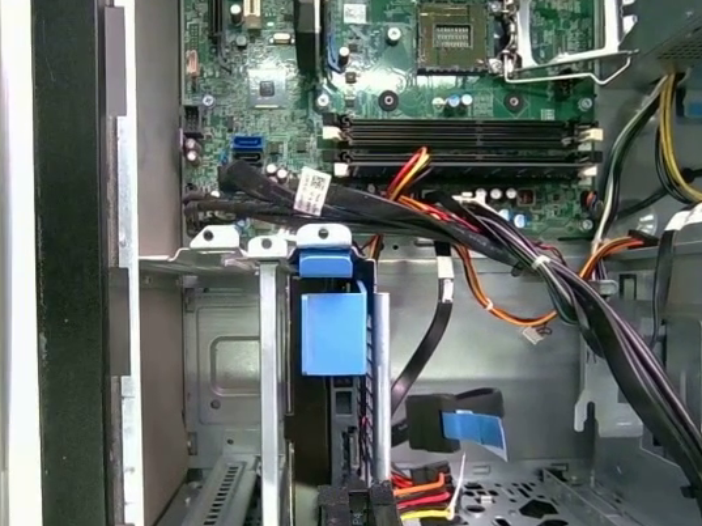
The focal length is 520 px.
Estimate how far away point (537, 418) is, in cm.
32.9
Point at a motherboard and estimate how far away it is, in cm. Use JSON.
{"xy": [335, 79], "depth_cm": 30.2}
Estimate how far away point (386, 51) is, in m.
0.303
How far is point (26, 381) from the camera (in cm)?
31.5
